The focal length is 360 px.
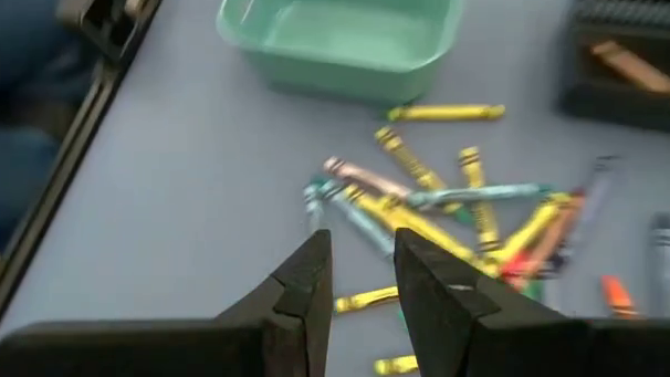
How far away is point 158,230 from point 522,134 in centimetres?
27.2

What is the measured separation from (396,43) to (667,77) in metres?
0.20

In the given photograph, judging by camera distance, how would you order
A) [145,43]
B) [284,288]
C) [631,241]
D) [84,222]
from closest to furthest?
1. [284,288]
2. [631,241]
3. [84,222]
4. [145,43]

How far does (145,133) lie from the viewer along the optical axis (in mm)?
289

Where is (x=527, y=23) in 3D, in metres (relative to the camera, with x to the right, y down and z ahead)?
(0.155, -0.132, 0.293)

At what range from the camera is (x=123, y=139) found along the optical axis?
0.29 m

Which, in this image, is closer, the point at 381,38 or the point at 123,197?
the point at 123,197

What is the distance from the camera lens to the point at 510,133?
0.860 feet

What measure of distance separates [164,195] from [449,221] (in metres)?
0.21

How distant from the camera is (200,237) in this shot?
25.5 centimetres

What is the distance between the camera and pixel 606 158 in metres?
0.25

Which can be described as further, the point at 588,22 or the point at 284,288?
the point at 588,22

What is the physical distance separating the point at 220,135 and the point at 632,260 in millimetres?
294

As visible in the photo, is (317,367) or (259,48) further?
(259,48)

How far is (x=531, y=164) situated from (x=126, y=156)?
30.5 cm

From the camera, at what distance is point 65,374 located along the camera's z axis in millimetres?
36

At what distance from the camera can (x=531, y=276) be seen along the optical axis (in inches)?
8.51

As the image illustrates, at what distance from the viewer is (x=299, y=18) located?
311mm

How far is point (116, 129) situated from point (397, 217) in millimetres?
238

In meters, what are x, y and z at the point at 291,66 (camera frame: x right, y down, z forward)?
(-0.030, -0.082, 0.244)

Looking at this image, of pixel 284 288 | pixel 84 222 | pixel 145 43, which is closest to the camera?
pixel 284 288

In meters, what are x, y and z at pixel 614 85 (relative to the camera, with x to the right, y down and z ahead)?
(0.166, -0.061, 0.217)

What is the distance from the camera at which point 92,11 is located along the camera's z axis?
0.889ft
